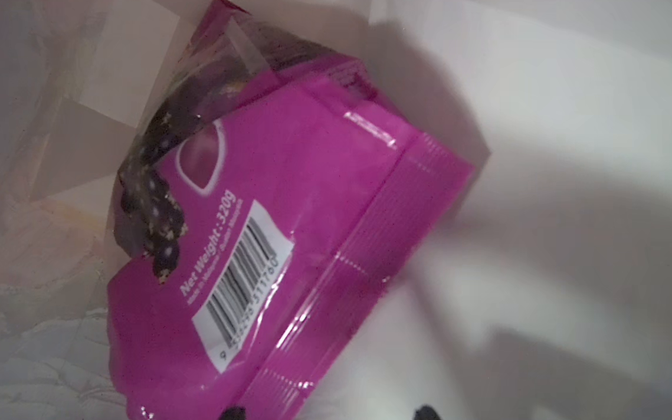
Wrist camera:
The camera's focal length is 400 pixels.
How far are the spot at (229,174) and the spot at (318,107) from each other? In inches, please. Return JSON.
Answer:
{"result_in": 1.5}
For this image, is the spot at (357,196) less than 7in away from the camera? Return JSON.
Answer:
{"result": true}
i need the depth for the spot at (297,137)
In inches, please. Return JSON.
Answer:
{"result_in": 4.6}
At what distance from the camera does the spot at (318,107) appear? In inches, please. Return JSON.
Answer:
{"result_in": 4.5}
Tell me how far into the scene the spot at (230,159) sits, measured from the camera. In inches, please. Return JSON.
Answer:
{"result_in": 5.1}
Give me the direct distance from the spot at (357,196) to the spot at (230,159). In inches, please. Return JSON.
Answer:
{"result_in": 1.8}
